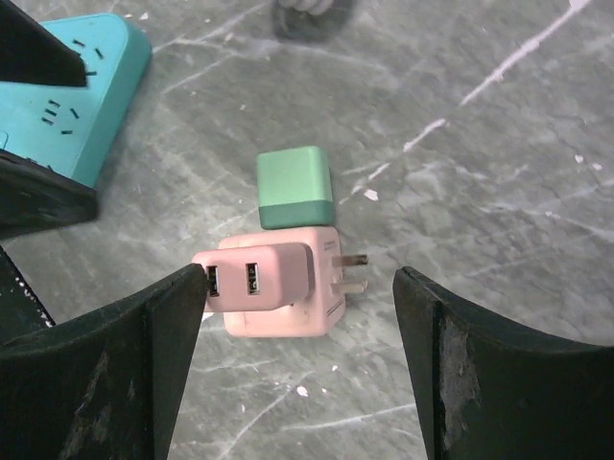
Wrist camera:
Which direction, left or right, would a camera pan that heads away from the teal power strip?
right
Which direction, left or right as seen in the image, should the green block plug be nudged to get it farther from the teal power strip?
right
